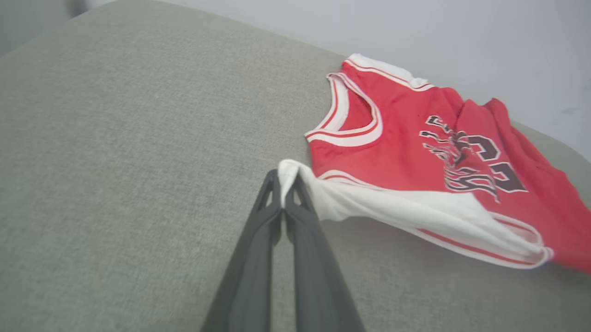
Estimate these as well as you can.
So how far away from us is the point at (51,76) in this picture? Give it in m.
0.225
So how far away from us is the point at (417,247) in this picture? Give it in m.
0.209
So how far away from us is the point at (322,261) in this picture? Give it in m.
0.062
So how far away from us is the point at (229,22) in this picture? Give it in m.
0.400
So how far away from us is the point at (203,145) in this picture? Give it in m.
0.212
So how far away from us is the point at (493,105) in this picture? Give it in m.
0.380
